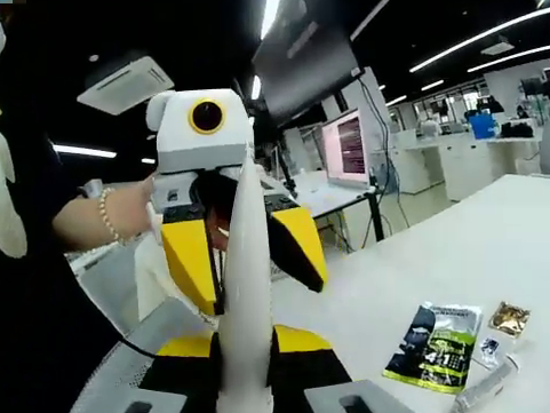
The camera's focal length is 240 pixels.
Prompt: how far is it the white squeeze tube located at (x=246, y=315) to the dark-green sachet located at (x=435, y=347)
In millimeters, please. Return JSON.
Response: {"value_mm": 309}

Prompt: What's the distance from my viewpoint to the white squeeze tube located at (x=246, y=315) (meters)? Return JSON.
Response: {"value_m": 0.08}

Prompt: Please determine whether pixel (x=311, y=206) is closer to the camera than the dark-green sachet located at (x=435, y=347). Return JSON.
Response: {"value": false}

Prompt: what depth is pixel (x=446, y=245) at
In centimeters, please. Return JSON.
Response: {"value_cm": 47}

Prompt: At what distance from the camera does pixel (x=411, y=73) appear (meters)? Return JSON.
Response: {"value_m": 4.29}

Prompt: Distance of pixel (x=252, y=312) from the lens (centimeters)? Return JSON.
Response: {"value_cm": 8}

